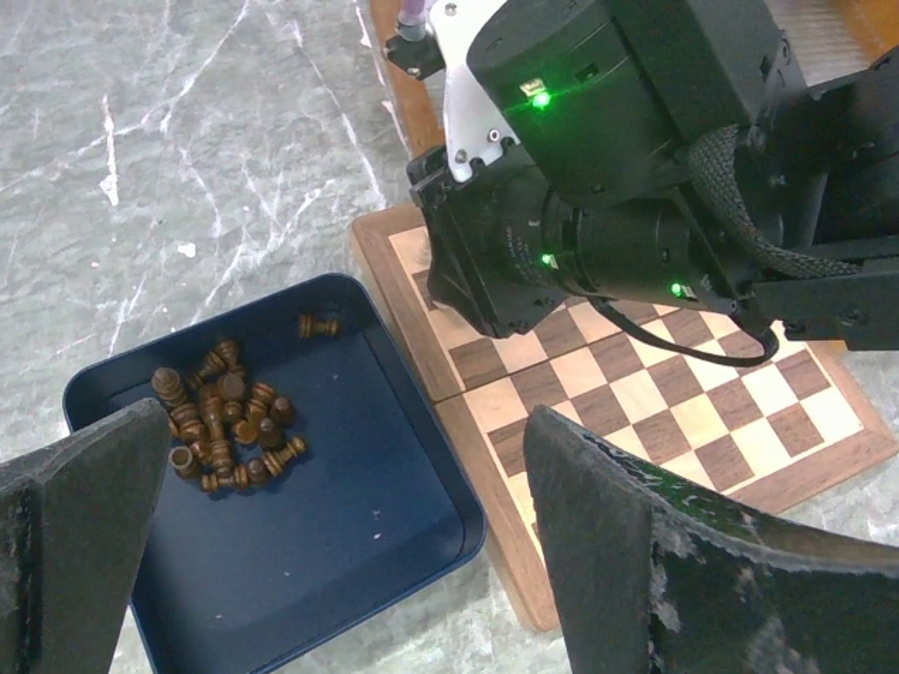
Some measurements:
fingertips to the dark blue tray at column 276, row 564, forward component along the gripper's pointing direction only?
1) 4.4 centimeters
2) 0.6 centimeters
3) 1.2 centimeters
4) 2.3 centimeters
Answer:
1)
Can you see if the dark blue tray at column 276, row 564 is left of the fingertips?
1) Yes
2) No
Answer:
1)
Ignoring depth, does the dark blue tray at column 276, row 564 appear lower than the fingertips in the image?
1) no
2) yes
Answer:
2)
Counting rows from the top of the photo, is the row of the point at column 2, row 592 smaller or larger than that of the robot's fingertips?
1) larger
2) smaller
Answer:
1)
